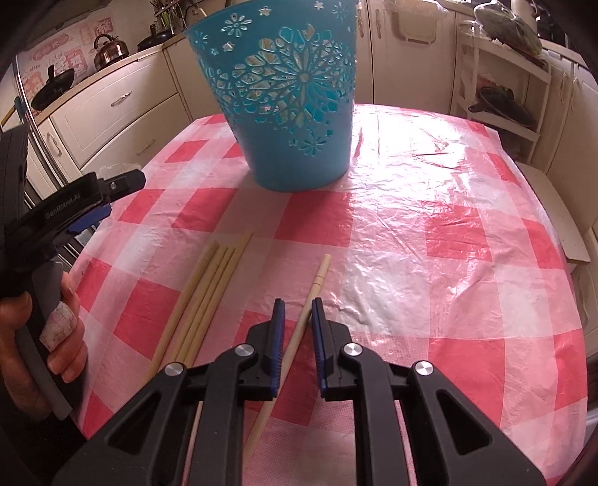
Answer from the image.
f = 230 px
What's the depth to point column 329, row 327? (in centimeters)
9.6 centimeters
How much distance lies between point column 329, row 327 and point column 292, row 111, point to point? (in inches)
5.2 inches
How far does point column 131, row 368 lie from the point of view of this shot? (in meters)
0.115 meters
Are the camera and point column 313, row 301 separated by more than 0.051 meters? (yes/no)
yes
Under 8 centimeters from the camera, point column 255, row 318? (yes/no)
no
